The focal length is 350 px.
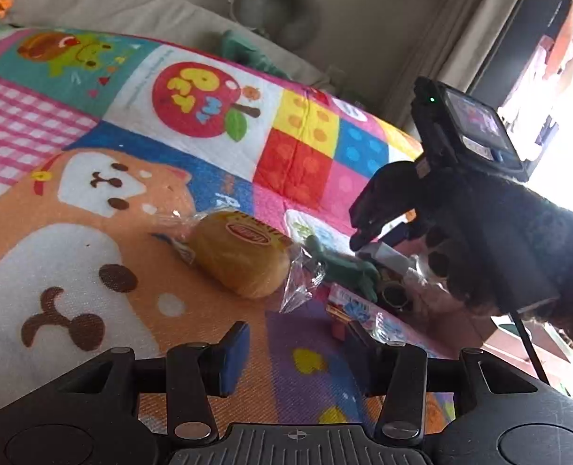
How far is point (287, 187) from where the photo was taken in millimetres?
455

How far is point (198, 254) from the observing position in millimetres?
218

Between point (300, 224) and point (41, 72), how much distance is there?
385 millimetres

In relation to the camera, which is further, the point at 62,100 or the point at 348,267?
the point at 62,100

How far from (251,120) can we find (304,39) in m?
0.90

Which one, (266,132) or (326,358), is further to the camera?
(266,132)

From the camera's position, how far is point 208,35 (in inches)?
38.58

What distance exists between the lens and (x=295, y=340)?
0.21 meters

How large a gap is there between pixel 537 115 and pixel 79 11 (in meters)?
3.06

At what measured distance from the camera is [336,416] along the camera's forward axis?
174 mm

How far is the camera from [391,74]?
1284mm

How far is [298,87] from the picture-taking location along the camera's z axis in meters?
0.56

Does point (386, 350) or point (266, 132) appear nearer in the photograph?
point (386, 350)

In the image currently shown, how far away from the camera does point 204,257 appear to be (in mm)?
215

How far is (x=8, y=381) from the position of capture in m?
0.09

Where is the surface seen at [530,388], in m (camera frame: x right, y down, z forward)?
(0.061, 0.039, 0.066)

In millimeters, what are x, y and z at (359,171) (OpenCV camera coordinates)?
(109, -92, 514)

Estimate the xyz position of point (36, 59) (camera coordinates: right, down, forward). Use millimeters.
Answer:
(-327, -228, 330)

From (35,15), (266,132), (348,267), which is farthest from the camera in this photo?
(35,15)

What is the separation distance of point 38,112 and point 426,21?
145.1cm

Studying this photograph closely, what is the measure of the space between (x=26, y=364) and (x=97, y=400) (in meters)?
0.08

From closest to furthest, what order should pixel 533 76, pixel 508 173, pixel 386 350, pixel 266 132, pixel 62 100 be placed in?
pixel 386 350 → pixel 508 173 → pixel 62 100 → pixel 266 132 → pixel 533 76

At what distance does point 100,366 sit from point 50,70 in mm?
432
